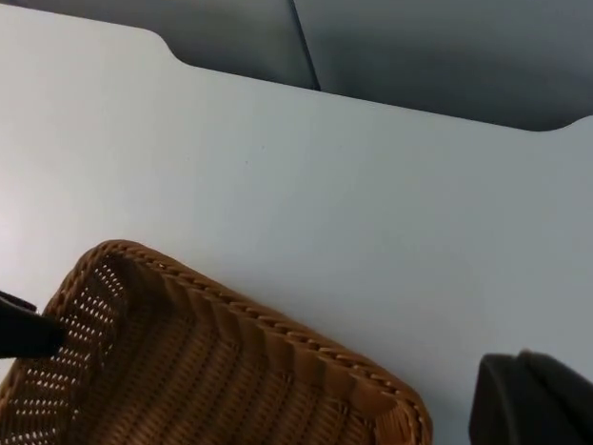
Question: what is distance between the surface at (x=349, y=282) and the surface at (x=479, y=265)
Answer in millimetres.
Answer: About 106 millimetres apart.

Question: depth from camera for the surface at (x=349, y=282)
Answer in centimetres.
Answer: That's 48.9 centimetres.

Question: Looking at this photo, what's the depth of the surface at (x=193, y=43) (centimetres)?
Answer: Maybe 66.0 centimetres.

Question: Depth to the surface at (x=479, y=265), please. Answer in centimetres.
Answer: Its depth is about 47.2 centimetres.

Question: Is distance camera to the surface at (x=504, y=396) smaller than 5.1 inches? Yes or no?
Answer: Yes.

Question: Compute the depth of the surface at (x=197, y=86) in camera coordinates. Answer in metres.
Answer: It's about 0.591 metres away.

